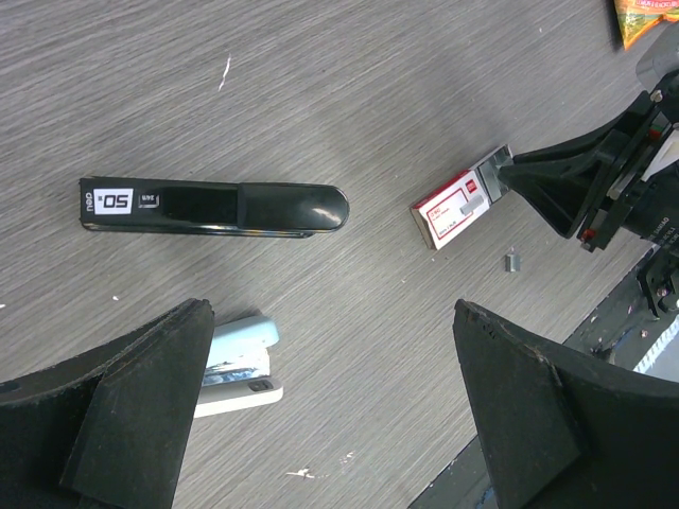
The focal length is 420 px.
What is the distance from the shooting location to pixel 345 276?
0.320 metres

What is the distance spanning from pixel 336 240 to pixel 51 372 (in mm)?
242

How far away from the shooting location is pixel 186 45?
26.1cm

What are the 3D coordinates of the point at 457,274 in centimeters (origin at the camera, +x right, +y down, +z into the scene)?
(10.4, 1.5, 36.9)

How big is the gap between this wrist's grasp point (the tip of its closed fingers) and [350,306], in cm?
17.6

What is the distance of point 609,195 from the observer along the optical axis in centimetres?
24.7

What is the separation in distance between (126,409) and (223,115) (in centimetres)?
22.6

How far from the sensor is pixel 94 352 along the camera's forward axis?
9.4cm

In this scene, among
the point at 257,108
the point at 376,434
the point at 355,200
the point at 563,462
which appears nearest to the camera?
the point at 563,462

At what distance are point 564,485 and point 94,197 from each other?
231mm

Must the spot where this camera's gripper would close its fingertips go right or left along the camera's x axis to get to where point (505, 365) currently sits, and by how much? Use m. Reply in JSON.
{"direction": "right", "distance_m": 0.045}

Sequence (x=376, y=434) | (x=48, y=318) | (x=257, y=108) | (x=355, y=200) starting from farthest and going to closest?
(x=376, y=434)
(x=355, y=200)
(x=257, y=108)
(x=48, y=318)

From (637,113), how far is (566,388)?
254mm

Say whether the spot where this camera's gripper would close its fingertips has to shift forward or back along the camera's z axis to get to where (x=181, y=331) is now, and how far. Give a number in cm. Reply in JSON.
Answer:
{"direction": "back", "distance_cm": 3.0}

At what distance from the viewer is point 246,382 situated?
0.905ft

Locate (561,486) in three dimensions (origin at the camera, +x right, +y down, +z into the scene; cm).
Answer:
(4.3, 4.4, 7.9)

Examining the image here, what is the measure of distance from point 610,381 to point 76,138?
0.902 ft

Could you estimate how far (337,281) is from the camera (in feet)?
1.041

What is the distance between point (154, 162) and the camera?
257 millimetres

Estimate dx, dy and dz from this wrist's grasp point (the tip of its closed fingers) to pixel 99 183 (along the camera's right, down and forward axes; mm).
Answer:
(-122, -56, 66)

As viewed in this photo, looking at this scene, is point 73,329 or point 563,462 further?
point 73,329

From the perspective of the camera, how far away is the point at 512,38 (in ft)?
1.251

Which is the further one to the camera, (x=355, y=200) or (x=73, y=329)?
(x=355, y=200)

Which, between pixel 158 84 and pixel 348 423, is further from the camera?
pixel 348 423

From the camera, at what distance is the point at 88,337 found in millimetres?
247

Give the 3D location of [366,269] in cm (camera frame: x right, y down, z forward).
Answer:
(2.0, 1.0, 32.8)

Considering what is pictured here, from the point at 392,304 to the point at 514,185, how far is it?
0.144 metres
